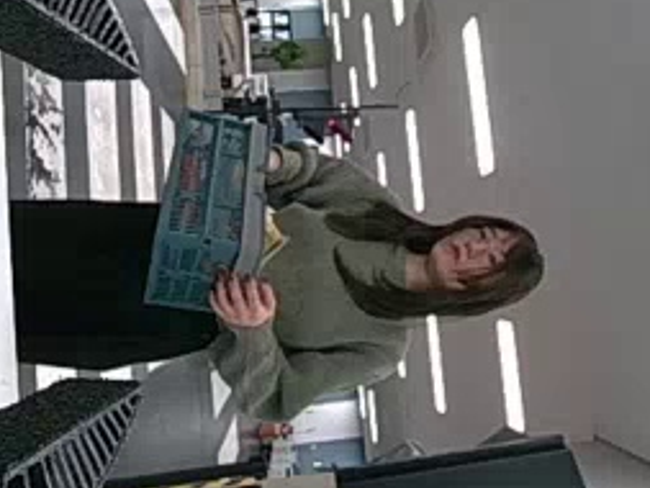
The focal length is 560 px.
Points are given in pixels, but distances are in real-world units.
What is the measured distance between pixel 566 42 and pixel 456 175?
2.353m

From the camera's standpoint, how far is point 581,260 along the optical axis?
3.099 meters

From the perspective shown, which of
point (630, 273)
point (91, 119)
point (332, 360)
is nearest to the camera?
point (332, 360)

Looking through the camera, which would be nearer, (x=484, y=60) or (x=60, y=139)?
(x=60, y=139)

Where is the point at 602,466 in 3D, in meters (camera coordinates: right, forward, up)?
(1.320, 2.627, -1.056)

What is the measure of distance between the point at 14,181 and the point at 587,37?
2.812 m

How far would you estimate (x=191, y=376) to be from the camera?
18.168ft

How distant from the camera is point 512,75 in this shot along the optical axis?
3.818m

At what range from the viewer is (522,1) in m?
3.531

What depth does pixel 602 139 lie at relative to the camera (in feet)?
9.084

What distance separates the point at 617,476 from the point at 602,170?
1.461 m

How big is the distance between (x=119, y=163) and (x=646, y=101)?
10.168 ft

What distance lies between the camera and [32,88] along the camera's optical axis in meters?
2.514

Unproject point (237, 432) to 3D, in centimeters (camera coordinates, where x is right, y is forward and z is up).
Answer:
(-131.0, 857.6, -285.5)

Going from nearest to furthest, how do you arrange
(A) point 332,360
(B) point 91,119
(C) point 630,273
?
(A) point 332,360 → (C) point 630,273 → (B) point 91,119

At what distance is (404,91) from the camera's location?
7.035 meters

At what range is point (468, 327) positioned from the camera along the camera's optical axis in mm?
5310

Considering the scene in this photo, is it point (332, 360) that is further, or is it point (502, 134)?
point (502, 134)

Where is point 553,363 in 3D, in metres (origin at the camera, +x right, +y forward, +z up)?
(1.472, 3.556, -0.767)

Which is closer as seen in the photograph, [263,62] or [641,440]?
[641,440]

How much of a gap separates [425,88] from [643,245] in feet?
13.264

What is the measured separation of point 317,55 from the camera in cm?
897.2

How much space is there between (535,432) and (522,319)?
0.789 metres
